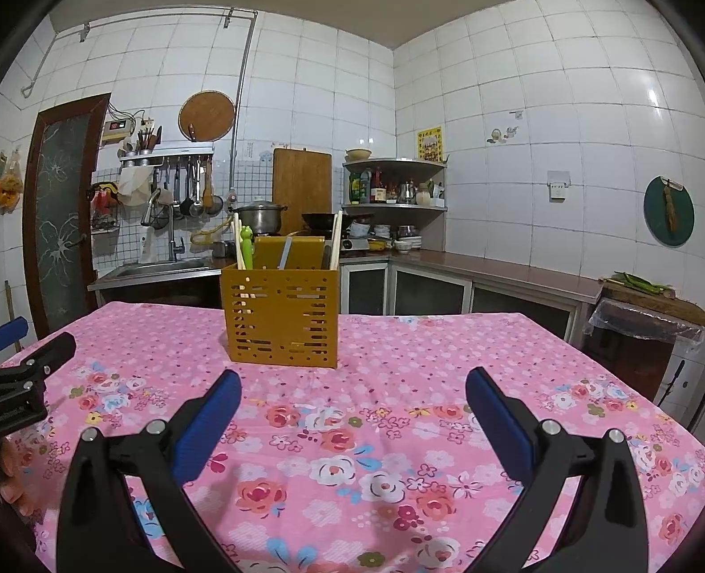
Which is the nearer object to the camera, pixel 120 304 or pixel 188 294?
pixel 120 304

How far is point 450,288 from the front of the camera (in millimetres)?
1222

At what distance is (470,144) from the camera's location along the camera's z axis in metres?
1.56

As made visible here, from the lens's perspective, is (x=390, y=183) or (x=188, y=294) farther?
(x=390, y=183)

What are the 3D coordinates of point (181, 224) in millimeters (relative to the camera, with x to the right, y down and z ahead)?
(-996, -366, 1345)

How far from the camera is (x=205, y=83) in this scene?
1216 millimetres

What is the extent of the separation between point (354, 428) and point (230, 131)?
5.877 ft

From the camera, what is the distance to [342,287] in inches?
55.81

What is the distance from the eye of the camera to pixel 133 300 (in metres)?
0.91

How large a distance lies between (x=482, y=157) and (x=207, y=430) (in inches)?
75.78

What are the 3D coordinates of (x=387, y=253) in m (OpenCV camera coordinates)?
(0.213, -0.199, 1.641)

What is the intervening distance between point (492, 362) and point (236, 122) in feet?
5.95

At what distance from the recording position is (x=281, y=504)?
0.479 feet

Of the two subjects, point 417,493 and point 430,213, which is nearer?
point 417,493

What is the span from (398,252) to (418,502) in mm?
1659

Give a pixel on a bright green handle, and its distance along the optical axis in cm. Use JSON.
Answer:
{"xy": [248, 246], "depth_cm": 38.2}

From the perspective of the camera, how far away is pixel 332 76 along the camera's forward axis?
1.69m

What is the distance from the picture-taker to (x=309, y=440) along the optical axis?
0.717 ft
